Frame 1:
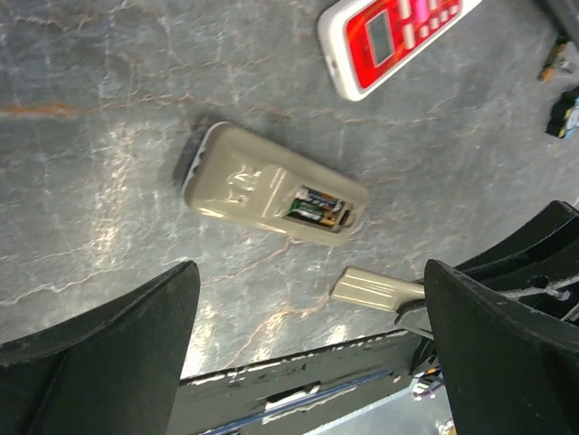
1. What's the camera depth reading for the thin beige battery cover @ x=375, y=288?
about 21.1 centimeters
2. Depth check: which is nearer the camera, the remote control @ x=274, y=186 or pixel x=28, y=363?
pixel x=28, y=363
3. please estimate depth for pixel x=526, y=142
about 43.7 centimeters
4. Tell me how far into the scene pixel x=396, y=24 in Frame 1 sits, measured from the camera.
about 22.2 centimeters
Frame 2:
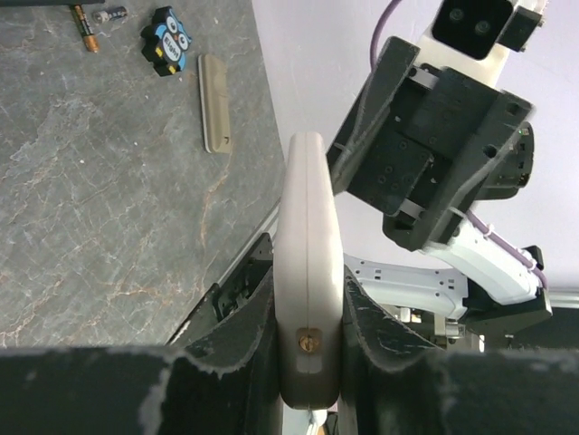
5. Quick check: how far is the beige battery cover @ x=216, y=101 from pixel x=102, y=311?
about 30.5 centimeters
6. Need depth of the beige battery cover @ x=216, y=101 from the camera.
about 54.2 centimeters
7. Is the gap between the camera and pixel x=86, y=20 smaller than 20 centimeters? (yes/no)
no
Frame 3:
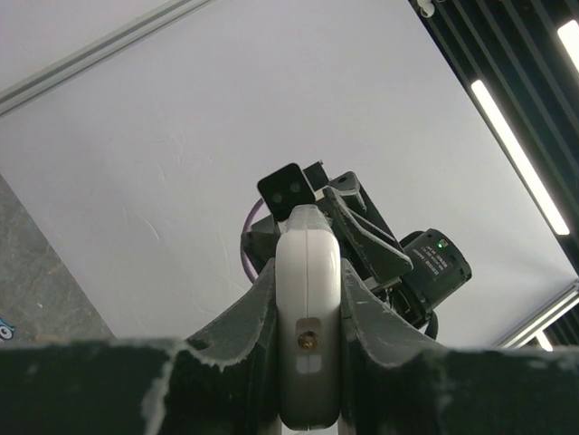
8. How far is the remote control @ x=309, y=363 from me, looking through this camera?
about 9.3 centimeters
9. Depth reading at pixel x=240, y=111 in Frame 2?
about 64.7 centimeters
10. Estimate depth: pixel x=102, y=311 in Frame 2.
about 38.0 centimeters
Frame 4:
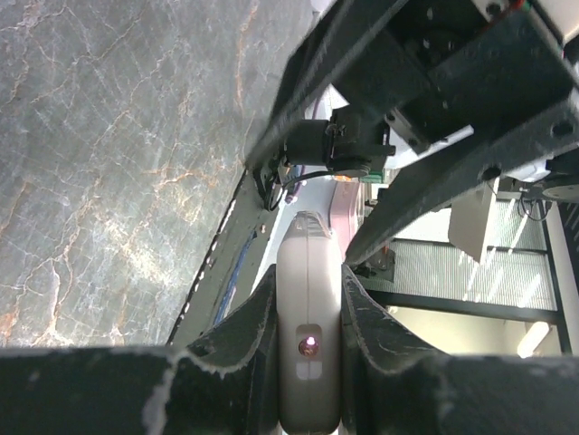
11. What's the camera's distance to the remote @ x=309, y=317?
about 9.5 centimeters
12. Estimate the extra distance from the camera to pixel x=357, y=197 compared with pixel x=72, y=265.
about 69.7 centimeters
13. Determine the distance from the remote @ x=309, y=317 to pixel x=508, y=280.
about 493.5 centimeters
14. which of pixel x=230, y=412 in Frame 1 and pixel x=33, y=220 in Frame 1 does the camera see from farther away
pixel x=230, y=412 in Frame 1
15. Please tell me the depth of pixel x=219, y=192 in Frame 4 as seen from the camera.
about 39.0 centimeters
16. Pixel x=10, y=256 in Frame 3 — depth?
about 63.6 centimeters
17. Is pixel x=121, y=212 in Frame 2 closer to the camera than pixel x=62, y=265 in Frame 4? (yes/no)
no
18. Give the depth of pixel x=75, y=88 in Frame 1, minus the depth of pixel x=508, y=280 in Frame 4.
-412.6 centimeters
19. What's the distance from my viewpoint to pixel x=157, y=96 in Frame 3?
about 83.6 centimeters
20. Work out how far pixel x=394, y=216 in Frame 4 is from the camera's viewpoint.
about 18.7 centimeters
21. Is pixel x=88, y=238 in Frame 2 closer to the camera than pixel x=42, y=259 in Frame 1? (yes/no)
no
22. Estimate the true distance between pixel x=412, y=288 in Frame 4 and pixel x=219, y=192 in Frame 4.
about 433.5 centimeters
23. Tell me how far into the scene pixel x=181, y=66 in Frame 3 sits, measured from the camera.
about 84.2 centimeters
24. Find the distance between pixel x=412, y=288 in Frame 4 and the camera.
about 438.0 centimeters
